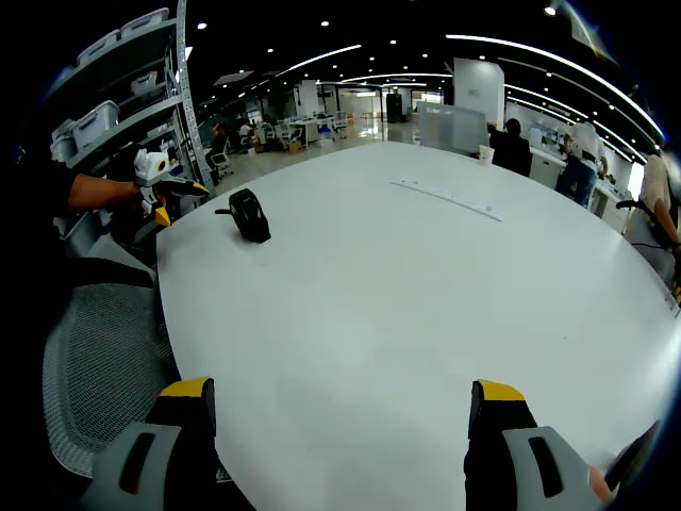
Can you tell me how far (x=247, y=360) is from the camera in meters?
0.219

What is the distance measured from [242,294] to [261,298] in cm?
3.5

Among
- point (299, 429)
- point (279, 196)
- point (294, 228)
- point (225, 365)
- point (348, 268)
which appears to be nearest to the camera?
point (299, 429)

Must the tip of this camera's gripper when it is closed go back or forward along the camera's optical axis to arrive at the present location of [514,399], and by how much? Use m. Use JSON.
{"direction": "back", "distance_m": 0.053}

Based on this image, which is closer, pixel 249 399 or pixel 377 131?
pixel 249 399

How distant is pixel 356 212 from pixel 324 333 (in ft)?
0.868

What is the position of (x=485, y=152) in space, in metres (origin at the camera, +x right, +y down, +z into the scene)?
(0.542, -0.451, 0.648)

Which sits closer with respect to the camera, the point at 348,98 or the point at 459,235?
the point at 459,235

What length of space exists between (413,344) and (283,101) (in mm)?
7271

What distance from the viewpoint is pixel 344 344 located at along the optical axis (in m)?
0.228

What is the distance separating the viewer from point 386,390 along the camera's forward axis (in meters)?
0.187

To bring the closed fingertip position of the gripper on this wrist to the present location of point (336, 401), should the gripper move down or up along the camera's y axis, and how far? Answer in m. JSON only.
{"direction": "down", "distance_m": 0.059}

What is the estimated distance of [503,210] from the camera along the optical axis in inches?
16.04

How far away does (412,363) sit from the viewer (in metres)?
0.204

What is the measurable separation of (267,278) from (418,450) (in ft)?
0.932

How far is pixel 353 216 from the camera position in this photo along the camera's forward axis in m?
0.414

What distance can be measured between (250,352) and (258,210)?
260 millimetres

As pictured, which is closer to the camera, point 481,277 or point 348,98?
point 481,277

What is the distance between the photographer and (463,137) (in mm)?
880

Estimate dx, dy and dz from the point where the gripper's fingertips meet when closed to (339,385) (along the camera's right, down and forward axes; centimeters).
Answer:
(-0.8, 4.7, 6.9)

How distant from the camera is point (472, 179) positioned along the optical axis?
54.5 centimetres

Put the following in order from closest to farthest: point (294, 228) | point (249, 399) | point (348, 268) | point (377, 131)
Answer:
point (249, 399) < point (348, 268) < point (294, 228) < point (377, 131)

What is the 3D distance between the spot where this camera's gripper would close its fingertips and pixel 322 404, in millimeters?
87

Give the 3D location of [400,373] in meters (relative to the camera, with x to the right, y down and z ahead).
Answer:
(0.055, 0.099, 0.198)

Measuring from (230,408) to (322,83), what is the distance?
7044 millimetres

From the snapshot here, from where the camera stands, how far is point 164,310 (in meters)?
0.282

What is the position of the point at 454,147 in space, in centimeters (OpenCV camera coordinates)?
(56.3, -62.6, 91.8)
